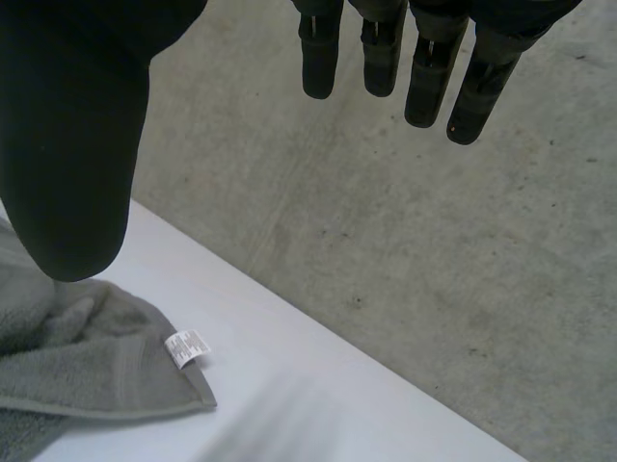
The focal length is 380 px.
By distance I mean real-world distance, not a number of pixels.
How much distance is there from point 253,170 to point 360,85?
24.8 centimetres

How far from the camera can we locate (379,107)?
0.632 meters

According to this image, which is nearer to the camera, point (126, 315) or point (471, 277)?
point (126, 315)

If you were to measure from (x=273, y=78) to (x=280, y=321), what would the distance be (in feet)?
1.431

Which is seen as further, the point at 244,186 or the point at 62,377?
the point at 244,186

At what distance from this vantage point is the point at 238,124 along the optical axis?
0.726 meters

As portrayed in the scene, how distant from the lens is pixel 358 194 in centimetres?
65.8

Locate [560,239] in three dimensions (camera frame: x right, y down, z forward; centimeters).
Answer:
(37.9, 1.7, 55.8)

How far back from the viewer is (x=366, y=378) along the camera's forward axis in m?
0.606

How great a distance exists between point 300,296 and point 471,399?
1.104 feet

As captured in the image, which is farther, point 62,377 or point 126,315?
point 126,315

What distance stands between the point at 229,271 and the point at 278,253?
98mm

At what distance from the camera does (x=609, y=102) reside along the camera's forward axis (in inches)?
20.51

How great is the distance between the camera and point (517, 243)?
1.901 ft

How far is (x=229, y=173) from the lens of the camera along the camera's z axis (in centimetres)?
74.0

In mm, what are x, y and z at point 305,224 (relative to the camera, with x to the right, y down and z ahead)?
(0, -6, 696)

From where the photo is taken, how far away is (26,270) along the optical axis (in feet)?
1.215

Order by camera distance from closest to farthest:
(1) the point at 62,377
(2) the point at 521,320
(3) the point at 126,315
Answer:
(1) the point at 62,377
(3) the point at 126,315
(2) the point at 521,320

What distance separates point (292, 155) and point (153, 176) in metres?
0.319

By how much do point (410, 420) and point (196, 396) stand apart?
1.096 ft

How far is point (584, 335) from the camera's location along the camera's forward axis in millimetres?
559

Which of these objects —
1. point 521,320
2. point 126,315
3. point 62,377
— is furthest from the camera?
point 521,320

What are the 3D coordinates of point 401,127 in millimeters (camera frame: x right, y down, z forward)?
(158, -165, 623)
